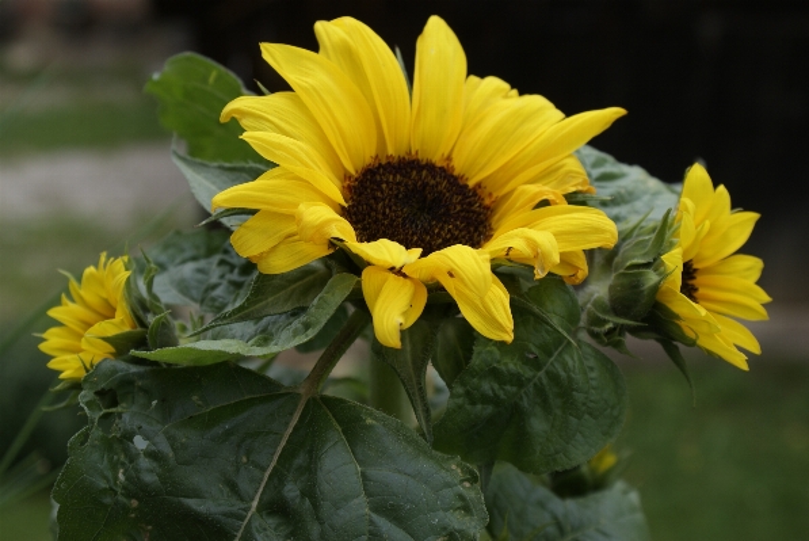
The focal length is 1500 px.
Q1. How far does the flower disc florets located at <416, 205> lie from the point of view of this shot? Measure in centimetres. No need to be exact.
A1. The depth is 55 cm.

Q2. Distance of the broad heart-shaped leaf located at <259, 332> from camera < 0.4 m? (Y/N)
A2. N.

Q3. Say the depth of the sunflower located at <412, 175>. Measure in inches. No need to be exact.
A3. Looks like 22 in.

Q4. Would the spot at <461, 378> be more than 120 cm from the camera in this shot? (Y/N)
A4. N.

